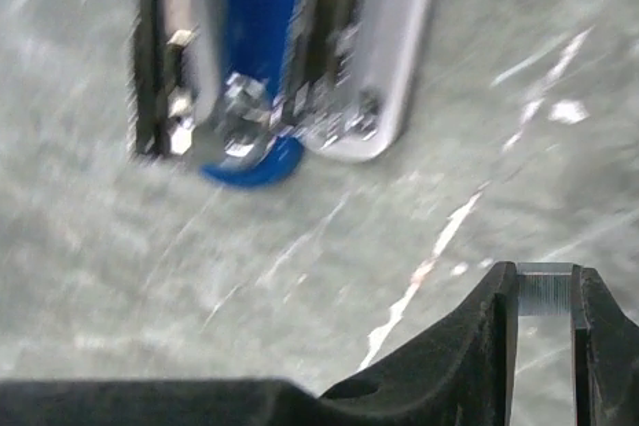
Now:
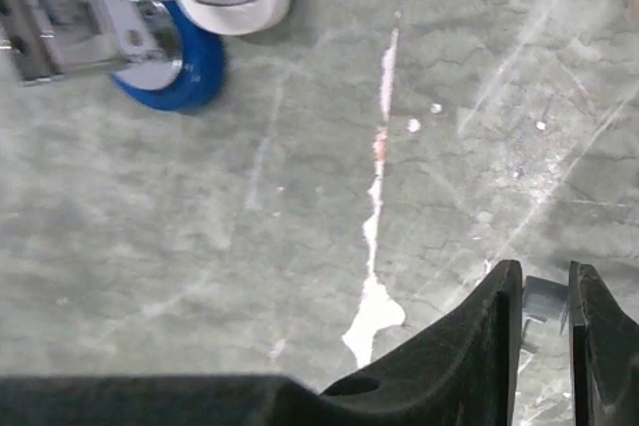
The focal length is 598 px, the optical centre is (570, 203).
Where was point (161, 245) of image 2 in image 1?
[137, 287]
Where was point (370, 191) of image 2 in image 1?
[393, 306]
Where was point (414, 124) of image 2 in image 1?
[460, 268]
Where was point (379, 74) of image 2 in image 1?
[445, 222]
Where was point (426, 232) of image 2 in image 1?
hidden
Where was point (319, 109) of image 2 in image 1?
[375, 228]
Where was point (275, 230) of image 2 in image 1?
[278, 309]
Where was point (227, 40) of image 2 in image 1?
[310, 145]
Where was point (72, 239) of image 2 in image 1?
[21, 251]
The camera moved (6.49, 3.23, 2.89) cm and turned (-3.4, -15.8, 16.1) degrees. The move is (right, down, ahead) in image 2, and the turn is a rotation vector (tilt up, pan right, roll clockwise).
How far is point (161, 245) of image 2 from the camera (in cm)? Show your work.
Same point in image 1: (137, 287)
Lens distortion: small
Corrected for the turn = (137, 287) rotated by (3.4, 15.8, -16.1) degrees = (380, 322)
Disparity in x = 380 - 161 = 219 px
Pixels from centre = 380 - 570 = -190 px
Depth = (focal length · move right - pixels from centre · move ahead) / disparity = (598 · 6.49 - (-190) · 2.89) / 219 = (3881.02 - (-549.1)) / 219 = 4430.12 / 219 = 20.2 cm
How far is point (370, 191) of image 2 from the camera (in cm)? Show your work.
Same point in image 1: (393, 306)
Lens distortion: small
Corrected for the turn = (393, 306) rotated by (3.4, 15.8, -16.1) degrees = (590, 288)
Disparity in x = 590 - 370 = 220 px
Pixels from centre = 590 - 570 = 20 px
Depth = (focal length · move right - pixels from centre · move ahead) / disparity = (598 · 6.49 - 20 · 2.89) / 220 = (3881.02 - 57.8) / 220 = 3823.22 / 220 = 17.4 cm
